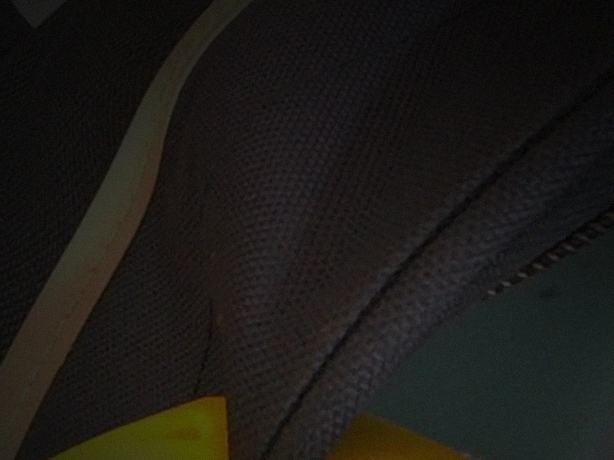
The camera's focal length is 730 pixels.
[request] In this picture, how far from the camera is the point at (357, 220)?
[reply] ~8.5 cm
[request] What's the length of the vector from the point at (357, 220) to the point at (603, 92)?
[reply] ~3.0 cm
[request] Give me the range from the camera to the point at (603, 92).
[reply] ~7.9 cm
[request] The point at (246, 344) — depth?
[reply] ~8.3 cm
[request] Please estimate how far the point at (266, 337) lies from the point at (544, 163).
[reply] ~3.5 cm
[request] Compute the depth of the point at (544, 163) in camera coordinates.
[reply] ~7.7 cm
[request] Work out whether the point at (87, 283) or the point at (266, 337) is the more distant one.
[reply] the point at (87, 283)
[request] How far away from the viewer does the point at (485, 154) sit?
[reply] ~8.0 cm
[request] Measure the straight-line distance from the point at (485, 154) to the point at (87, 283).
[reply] ~9.6 cm
